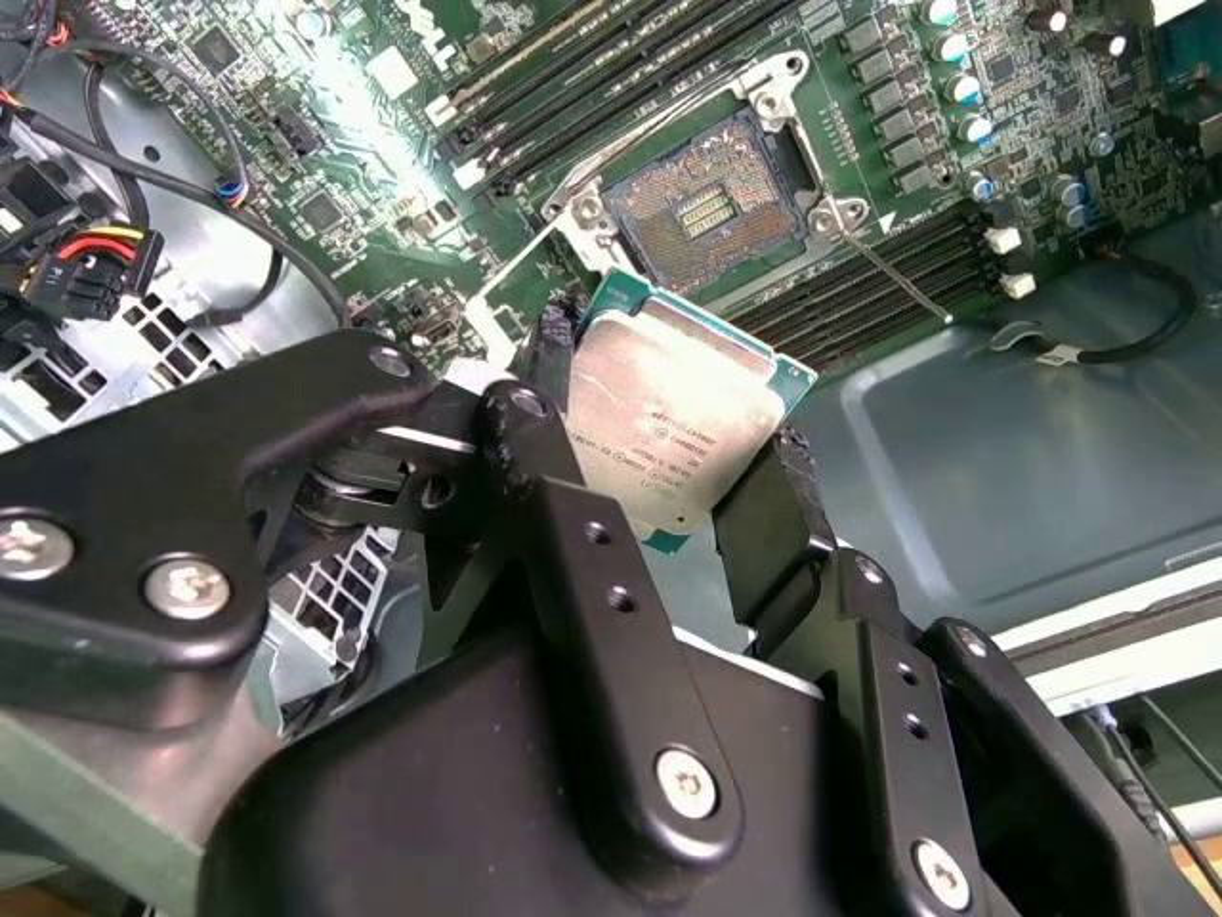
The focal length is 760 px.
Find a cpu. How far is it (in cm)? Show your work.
Pixel: (669, 432)
Edge pixels: (571, 361), (748, 467)
Size in the image = sqrt((748 - 571)**2 + (467 - 361)**2) = 206 px
Actual size ~ 4.2 cm
Distance = focal length * actual size / size in the image = 760 * 4.2 / 206 = 15.5 cm
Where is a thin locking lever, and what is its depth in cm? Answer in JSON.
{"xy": [900, 272], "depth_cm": 28.6}
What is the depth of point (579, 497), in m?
0.092
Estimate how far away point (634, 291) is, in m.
0.140
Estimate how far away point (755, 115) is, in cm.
25.3
